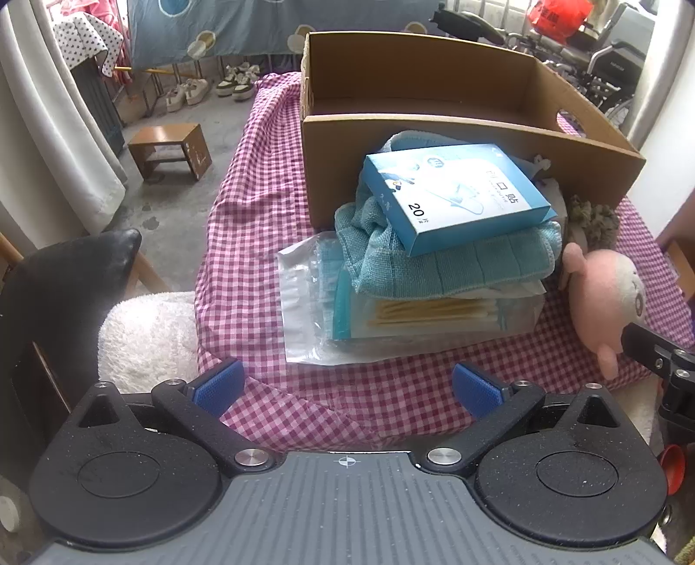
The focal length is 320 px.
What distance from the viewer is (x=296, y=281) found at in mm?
269

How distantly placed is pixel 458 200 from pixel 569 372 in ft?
0.605

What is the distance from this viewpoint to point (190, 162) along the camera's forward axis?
0.982m

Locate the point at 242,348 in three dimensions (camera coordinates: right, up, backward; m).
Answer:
(-0.082, -0.047, -0.240)

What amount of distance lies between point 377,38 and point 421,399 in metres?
0.449

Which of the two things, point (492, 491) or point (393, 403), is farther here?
point (393, 403)

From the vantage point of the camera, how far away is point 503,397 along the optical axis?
0.302ft

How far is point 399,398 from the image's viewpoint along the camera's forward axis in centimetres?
22.9

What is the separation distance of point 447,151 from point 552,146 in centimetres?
11.7

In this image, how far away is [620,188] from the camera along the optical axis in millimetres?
264

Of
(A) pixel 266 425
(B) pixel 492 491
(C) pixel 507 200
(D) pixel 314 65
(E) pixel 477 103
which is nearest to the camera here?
(B) pixel 492 491

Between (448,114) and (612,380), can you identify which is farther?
(448,114)

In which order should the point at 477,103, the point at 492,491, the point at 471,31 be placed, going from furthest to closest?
the point at 471,31 > the point at 477,103 > the point at 492,491

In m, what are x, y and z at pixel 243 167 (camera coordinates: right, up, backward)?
(-0.113, 0.128, -0.323)

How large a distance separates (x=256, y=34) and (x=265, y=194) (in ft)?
5.289

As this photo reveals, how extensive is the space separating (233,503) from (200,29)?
1.970m

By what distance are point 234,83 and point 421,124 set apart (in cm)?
164.7

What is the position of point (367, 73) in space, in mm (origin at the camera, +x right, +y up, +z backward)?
(27, 315, -407)

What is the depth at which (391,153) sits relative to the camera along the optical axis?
0.198 metres

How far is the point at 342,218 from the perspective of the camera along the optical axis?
22.9 cm

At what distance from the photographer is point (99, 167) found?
804 mm

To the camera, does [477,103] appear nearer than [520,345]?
No

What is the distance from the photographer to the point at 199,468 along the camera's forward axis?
0.175 feet
